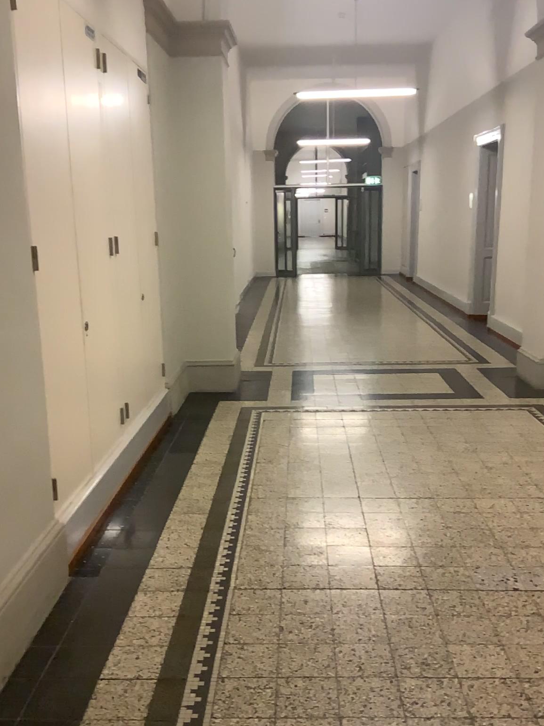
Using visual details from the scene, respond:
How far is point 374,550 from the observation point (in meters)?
3.46

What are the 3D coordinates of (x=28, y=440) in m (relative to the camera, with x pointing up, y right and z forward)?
(-0.30, -0.93, 2.87)

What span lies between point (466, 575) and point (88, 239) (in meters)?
2.39

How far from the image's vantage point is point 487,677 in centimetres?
249

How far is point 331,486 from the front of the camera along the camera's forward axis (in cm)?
427

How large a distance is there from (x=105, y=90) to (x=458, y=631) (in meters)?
3.32

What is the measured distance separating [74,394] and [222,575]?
1105mm

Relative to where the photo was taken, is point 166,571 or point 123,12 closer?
point 166,571

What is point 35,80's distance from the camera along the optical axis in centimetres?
309

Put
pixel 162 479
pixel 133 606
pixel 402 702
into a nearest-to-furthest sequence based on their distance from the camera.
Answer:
pixel 402 702 < pixel 133 606 < pixel 162 479

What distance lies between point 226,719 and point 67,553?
1228 millimetres

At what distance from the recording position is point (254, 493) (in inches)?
165

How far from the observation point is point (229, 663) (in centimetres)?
261

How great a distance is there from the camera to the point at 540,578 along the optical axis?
10.3 ft

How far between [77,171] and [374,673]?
259 cm

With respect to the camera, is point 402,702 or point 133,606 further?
point 133,606

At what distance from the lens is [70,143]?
353 centimetres

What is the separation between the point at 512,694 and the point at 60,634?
1.60 meters

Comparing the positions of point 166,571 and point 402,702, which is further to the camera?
point 166,571

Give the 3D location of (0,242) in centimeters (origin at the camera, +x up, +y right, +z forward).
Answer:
(41, -93, 258)

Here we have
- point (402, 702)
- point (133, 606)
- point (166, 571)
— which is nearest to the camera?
point (402, 702)

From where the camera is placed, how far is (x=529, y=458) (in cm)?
465

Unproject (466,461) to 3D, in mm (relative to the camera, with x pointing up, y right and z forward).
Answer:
(-607, 1194, 4608)
